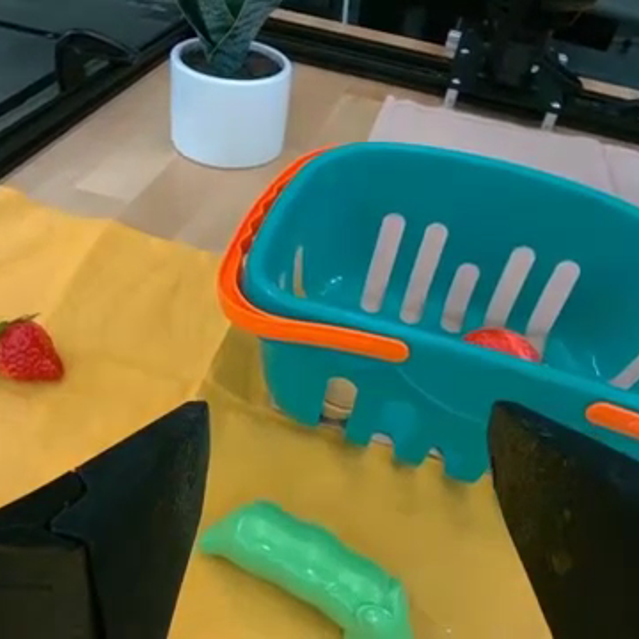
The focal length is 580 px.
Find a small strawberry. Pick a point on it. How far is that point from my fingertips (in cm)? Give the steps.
Where the fingertips would meet: pixel (340, 425), depth ≈ 11.0 cm
Small strawberry: pixel (20, 354), depth ≈ 27.9 cm
Ahead = object depth - fingertip depth = 27.9 - 11.0 = 16.9 cm
Right of the fingertips ≈ -14.0 cm
Down from the fingertips ≈ -0.5 cm
Total distance = √(ahead² + right² + down²) = √(16.9² + (-14.0)² + (-0.5)²) = 22.0 cm
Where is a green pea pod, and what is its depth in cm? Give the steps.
Position in the image: (284, 549)
Opposite edges: (299, 598), (335, 538)
Size in the image = √((335 - 299)² + (598 - 538)²) = 70 px
Actual size ≈ 2.6 cm
Depth = focal length × actual size / size in the image = 580 × 2.6 / 70 = 21.5 cm
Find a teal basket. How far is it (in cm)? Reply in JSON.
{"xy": [407, 245], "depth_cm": 34.7}
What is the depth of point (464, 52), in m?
0.65
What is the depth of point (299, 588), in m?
0.22
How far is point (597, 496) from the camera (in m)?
0.07
